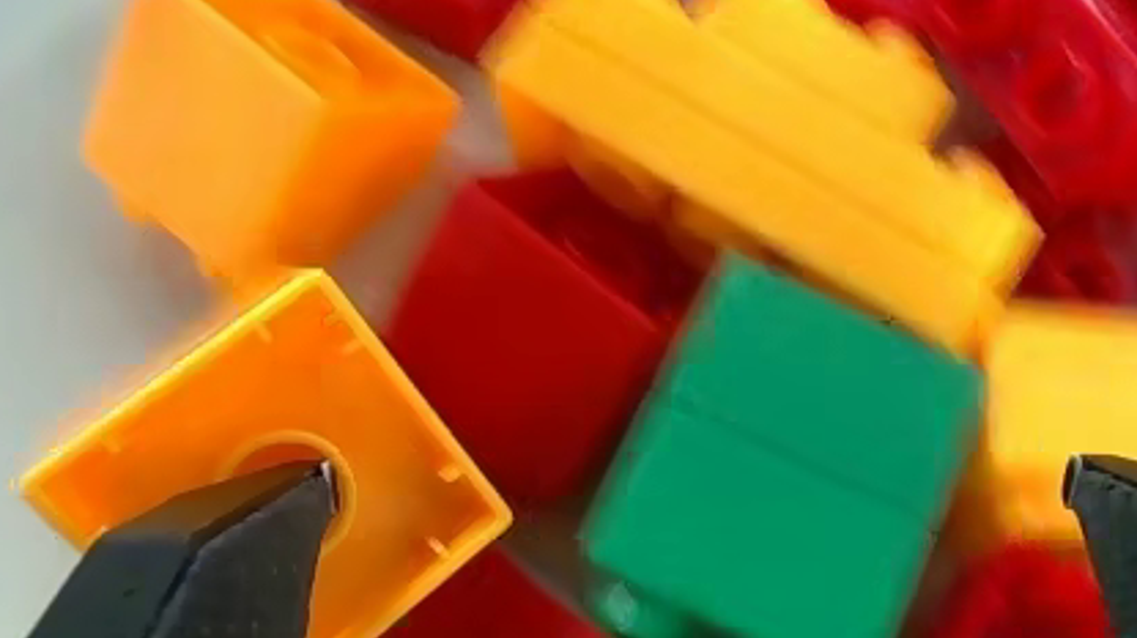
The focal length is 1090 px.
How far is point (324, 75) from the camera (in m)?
0.13
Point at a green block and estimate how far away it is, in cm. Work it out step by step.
Pixel: (784, 365)
Opposite edges: (691, 325), (968, 451)
Size in pixels = √((968 − 691)² + (451 − 325)²) = 304 px
Physical size ≈ 3.2 cm
Depth = focal length × physical size ÷ size in pixels = 1090 × 3.2 ÷ 304 = 11.5 cm
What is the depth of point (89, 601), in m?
0.07
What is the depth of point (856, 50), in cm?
13.1
